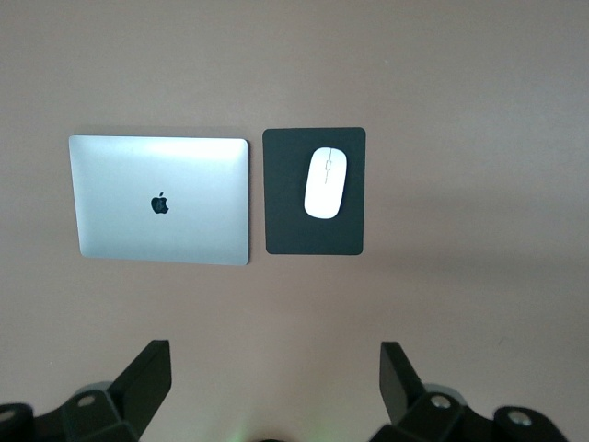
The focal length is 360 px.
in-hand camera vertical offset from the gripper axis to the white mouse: Up: 11.8 centimeters
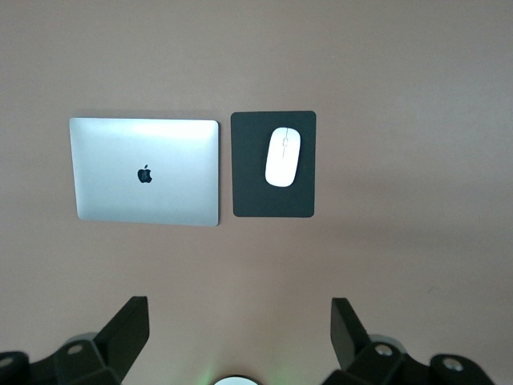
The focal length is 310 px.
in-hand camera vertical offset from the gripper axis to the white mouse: Up: 12.9 centimeters
